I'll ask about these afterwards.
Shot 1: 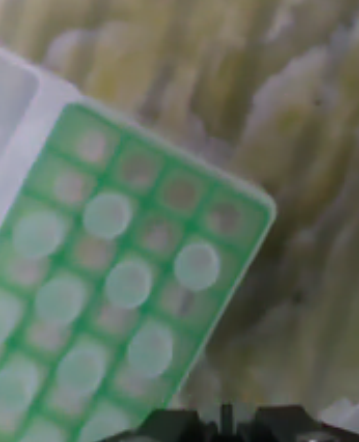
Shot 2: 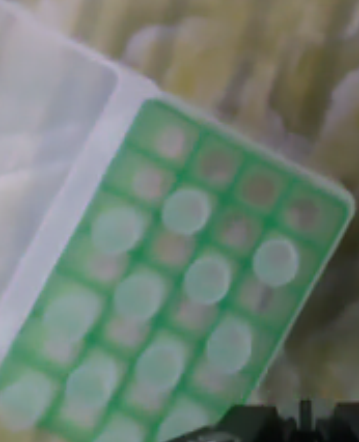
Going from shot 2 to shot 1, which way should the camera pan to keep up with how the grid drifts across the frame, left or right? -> left
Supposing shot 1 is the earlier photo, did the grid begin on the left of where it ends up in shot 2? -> yes
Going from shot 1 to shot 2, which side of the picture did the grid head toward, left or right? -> right
